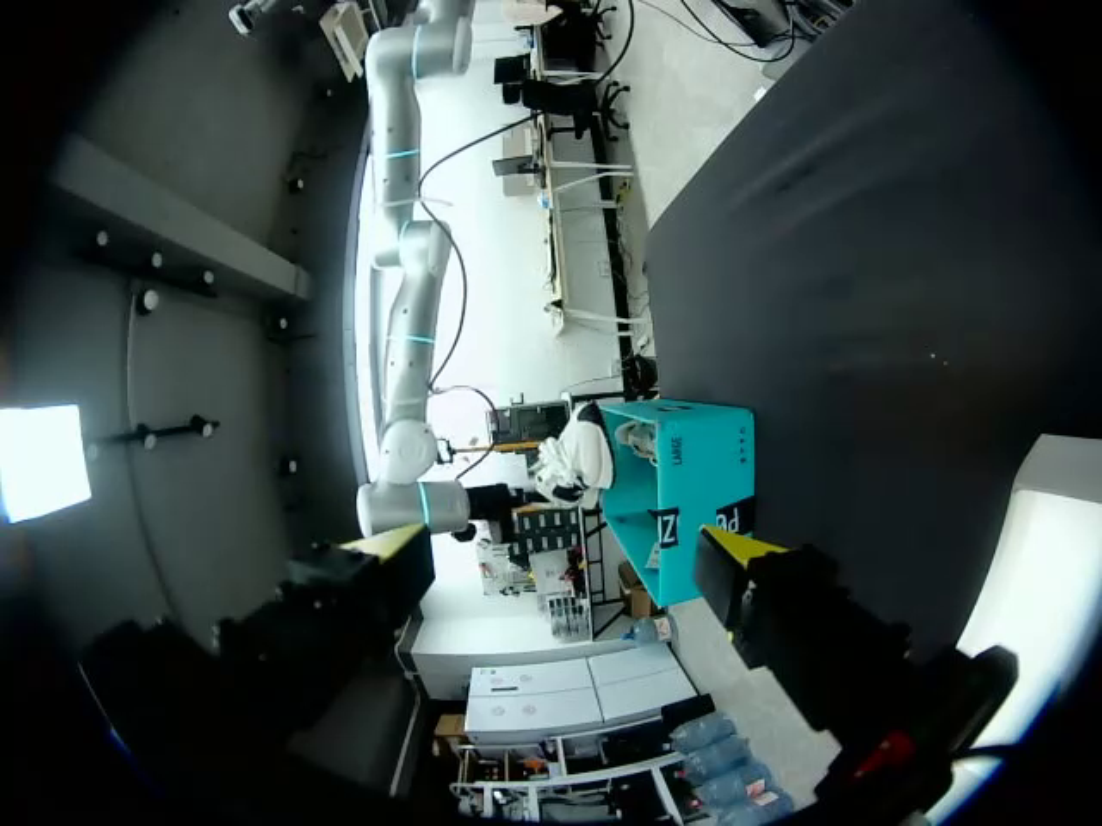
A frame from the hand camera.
Width of the shoe at pixel column 575, row 468 please. Report lengths in centimeters. Approximately 11.2 centimetres.
Between the shoe at pixel column 575, row 468 and the teal shoebox at pixel column 698, row 482, what's the distance in centimeters? Approximately 18.6 centimetres.
Which one's nearer, the teal shoebox or the shoe at pixel column 575, row 468? The teal shoebox.
